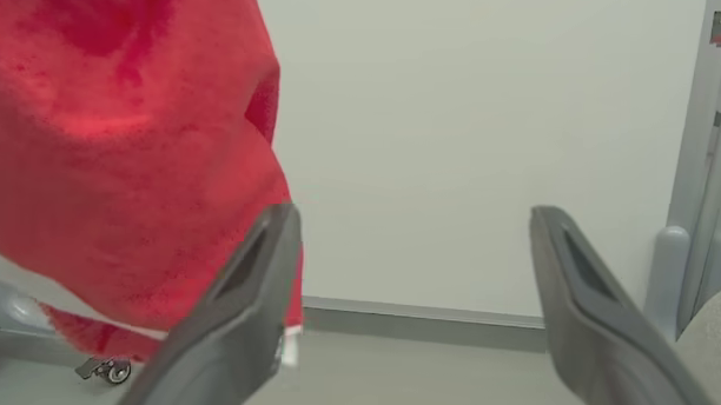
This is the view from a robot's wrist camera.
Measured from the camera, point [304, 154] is 29.9 inches away.
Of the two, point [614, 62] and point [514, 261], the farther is point [514, 261].
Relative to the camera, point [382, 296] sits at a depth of 32.8 inches.
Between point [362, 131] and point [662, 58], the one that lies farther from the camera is point [362, 131].
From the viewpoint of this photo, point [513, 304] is 30.9 inches away.
